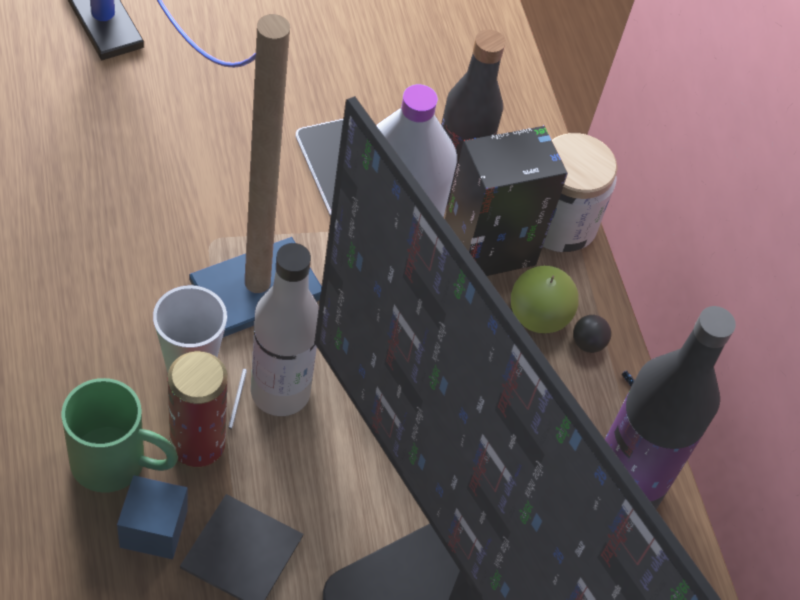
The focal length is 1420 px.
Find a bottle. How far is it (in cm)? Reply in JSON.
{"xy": [285, 336], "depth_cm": 128.6}
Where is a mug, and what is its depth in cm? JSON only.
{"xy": [105, 423], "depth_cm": 136.5}
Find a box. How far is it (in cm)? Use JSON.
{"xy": [506, 197], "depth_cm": 140.9}
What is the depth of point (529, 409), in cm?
95.0
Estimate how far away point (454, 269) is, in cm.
96.8
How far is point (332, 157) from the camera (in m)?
1.582
